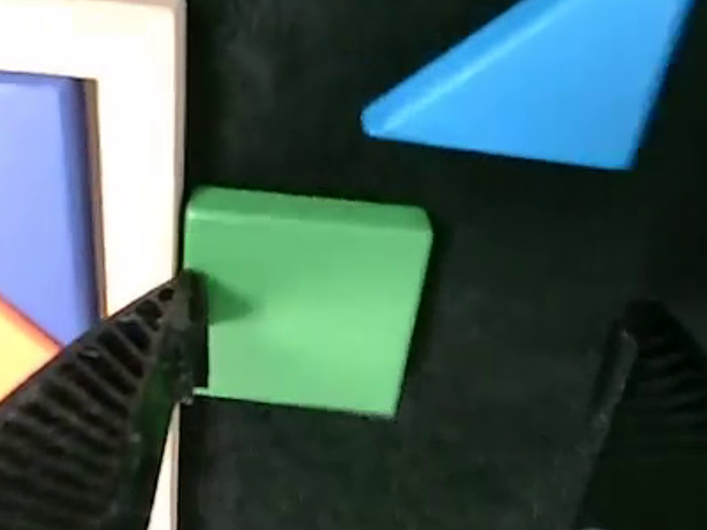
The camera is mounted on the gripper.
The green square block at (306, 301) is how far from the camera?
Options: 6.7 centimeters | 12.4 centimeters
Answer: 12.4 centimeters
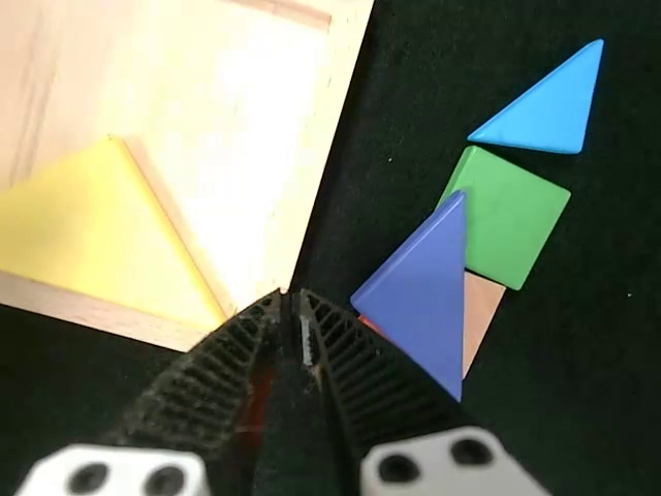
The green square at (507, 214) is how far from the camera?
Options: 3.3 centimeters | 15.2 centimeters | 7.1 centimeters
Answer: 15.2 centimeters
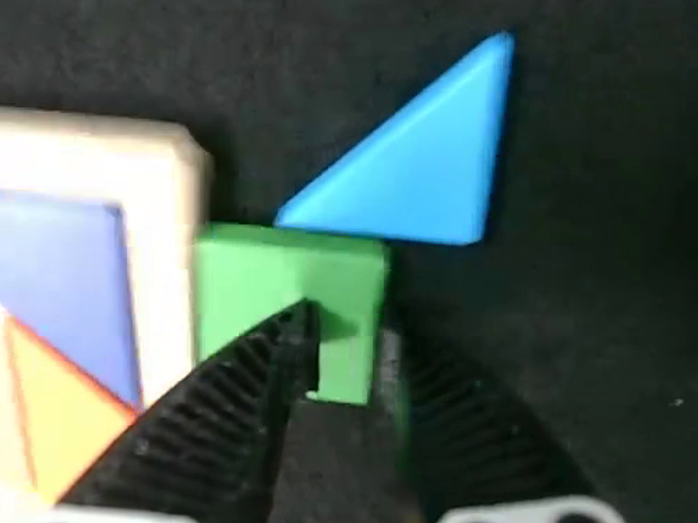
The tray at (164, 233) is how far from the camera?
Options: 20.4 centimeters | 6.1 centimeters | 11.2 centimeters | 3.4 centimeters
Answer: 11.2 centimeters
